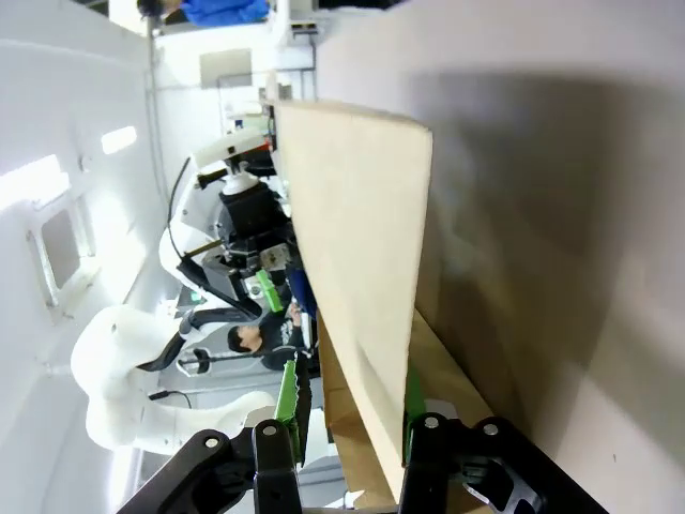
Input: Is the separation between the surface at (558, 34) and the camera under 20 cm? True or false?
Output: true
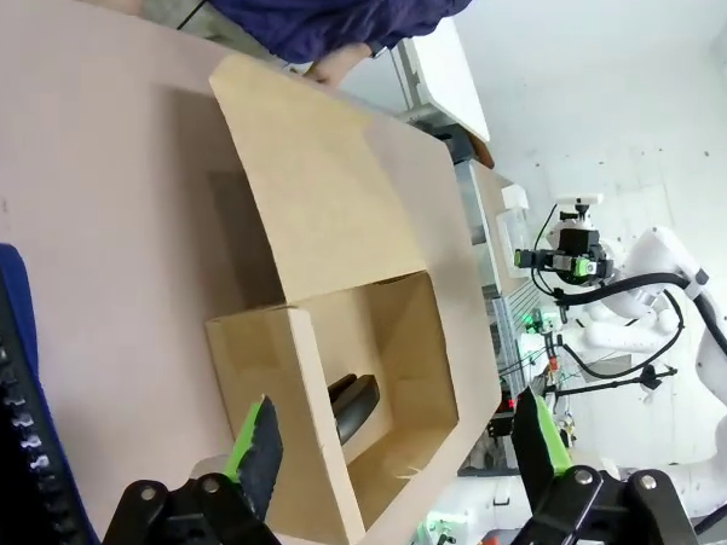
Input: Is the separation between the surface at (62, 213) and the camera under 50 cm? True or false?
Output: true
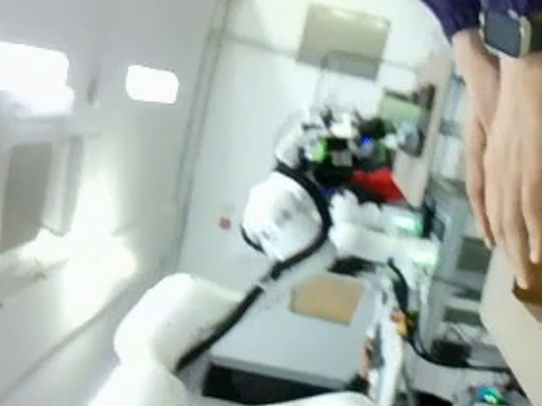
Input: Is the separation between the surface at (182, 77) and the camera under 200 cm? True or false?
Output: false
